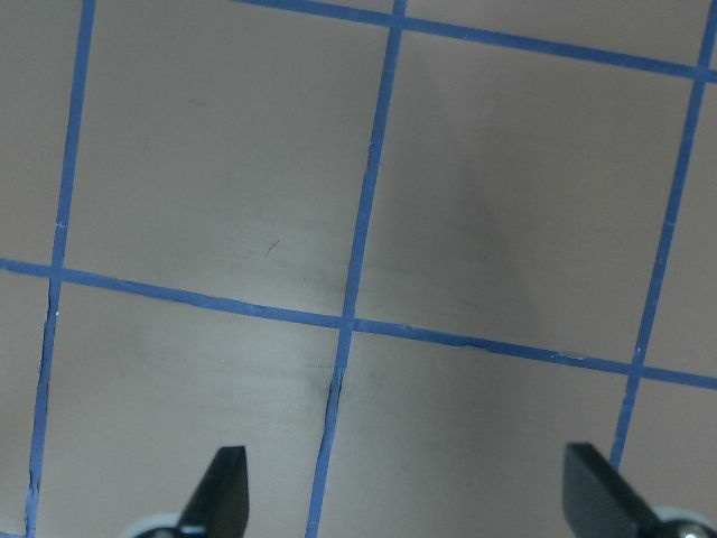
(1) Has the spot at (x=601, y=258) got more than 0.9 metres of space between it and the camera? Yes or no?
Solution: no
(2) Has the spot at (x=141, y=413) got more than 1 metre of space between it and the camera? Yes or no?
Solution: no
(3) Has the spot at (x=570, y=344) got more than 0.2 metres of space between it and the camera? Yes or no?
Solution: yes
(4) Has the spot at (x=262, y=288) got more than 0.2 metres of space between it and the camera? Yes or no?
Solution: yes
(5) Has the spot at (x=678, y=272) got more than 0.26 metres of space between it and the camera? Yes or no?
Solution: yes
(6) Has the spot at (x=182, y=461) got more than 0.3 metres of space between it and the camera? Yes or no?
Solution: yes
